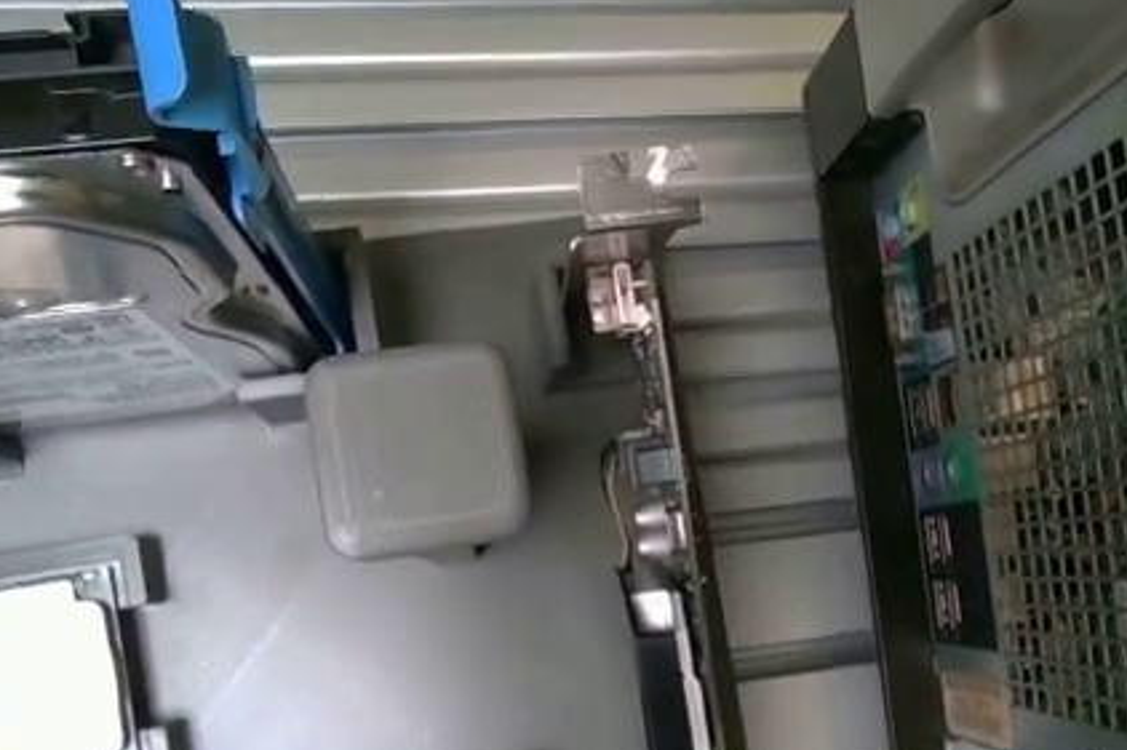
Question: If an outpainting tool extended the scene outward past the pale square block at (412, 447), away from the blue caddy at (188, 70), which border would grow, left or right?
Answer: right

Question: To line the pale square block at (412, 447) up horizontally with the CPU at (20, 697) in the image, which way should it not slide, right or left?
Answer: right

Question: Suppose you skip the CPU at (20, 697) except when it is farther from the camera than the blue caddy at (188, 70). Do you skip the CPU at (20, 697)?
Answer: no

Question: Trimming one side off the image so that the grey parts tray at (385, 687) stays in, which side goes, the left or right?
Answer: right

